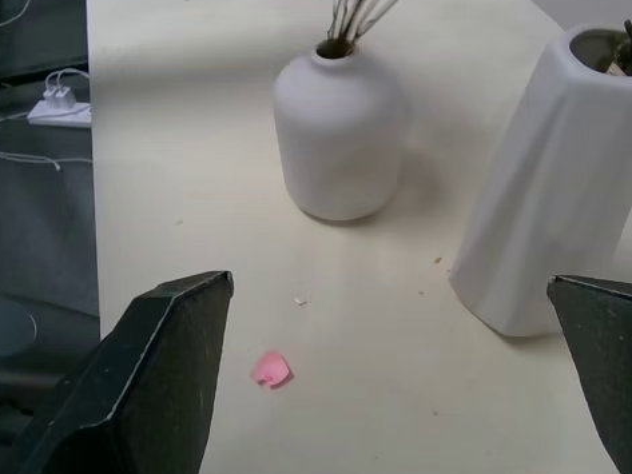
[request] Of point x=617, y=154 and point x=159, y=317, which is a longer way from the camera?
[A] point x=159, y=317
[B] point x=617, y=154
[reply] B
[request] How far away does point x=579, y=102 sit from the point where this was shot?
[A] 0.754 m
[B] 0.084 m
[C] 0.363 m
[D] 0.175 m
[reply] D
[request] Distance of point x=625, y=94 from the lens?
[A] 0.393 m
[B] 0.167 m
[C] 0.603 m
[D] 0.257 m
[reply] B
[request] Please compute the straight-line distance between point x=159, y=317 and point x=617, y=154.
[A] 0.173 m
[B] 0.085 m
[reply] A
[request] How much farther from the viewer is point x=185, y=202 than point x=152, y=377?
[A] 0.548 m
[B] 0.272 m
[reply] B
[request] What distance separates point x=247, y=401 from the camera?
[A] 0.255 m
[B] 0.886 m
[C] 0.475 m
[reply] A
[request] Quick check: how far is point x=185, y=202 from point x=152, y=377?
[A] 0.181 m
[B] 0.282 m
[reply] B
